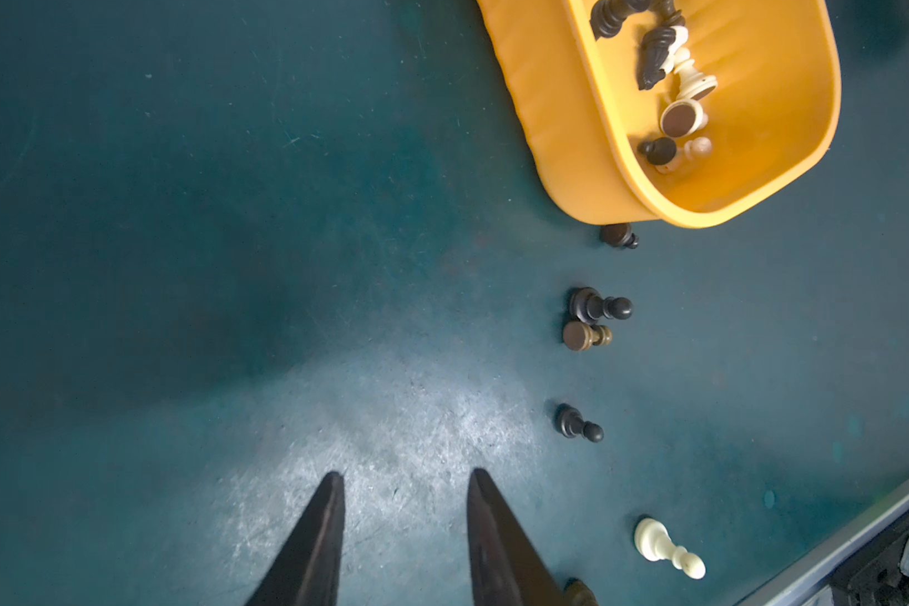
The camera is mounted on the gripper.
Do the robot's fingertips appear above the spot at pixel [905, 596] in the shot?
Yes
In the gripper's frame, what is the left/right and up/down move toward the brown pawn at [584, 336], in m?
0.096 m right, 0.023 m down
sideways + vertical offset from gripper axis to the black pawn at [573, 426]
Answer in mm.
92 mm right, 66 mm down
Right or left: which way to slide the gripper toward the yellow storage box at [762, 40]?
Right
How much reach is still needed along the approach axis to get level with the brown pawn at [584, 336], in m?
Approx. 0.106 m
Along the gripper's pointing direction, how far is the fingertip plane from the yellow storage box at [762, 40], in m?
Approx. 0.183 m
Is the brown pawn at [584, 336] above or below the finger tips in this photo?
Above
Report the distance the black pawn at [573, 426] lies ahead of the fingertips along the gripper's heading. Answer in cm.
Approx. 8.7 cm
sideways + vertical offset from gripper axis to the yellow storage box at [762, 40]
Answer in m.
0.201 m right, 0.111 m up
